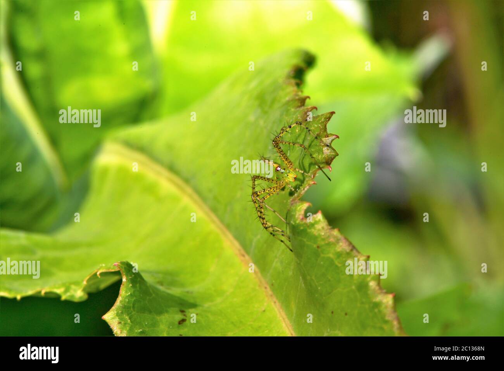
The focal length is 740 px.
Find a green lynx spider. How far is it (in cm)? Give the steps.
Location: (280, 180)
Opposite edges: (266, 229), (298, 122)
Span in the image = √((298 − 266)² + (229 − 122)²) = 112 px
Real span ≈ 3.2 cm
Distance = focal length × real span ÷ span in the image = 740 × 3.2 ÷ 112 = 21.1 cm
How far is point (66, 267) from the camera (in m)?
0.227
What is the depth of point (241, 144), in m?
0.220
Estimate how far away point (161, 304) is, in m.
0.198
